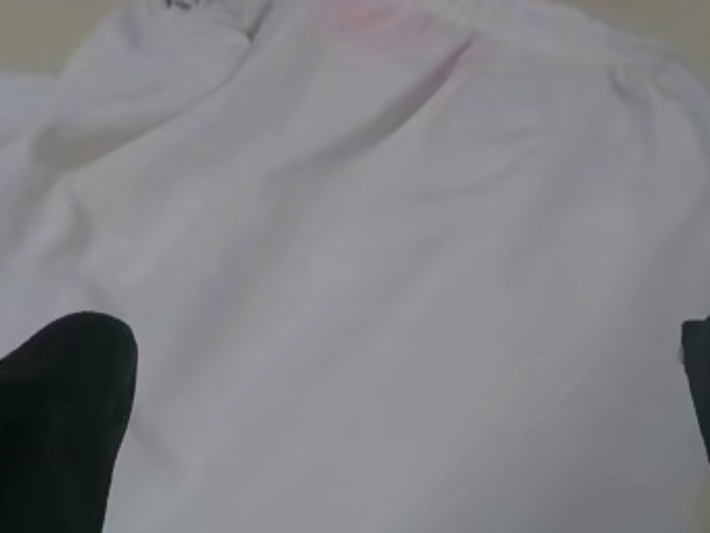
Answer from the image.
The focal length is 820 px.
Query: Using depth, how far is the spot at pixel (616,229) from the shorts near (385,258)?
a. 3 inches b. 2 inches
Result: a
Query: How much distance separates the camera from the shorts near (385,258)?
a. 11 inches b. 8 inches
Result: a
Query: Need to know if the spot at pixel (256,38) is further from the camera than the spot at pixel (285,149).
a. No b. Yes
Result: b
Query: Which is closer to the camera if you compare the spot at pixel (149,217) and the spot at pixel (383,404)?
a. the spot at pixel (149,217) b. the spot at pixel (383,404)
Result: b
Query: How far into the scene is the spot at pixel (225,320), counting from the camera?
a. 11 inches b. 19 inches
Result: a
Query: Estimate the camera's range to the spot at pixel (616,229).
a. 6 inches b. 11 inches
Result: b
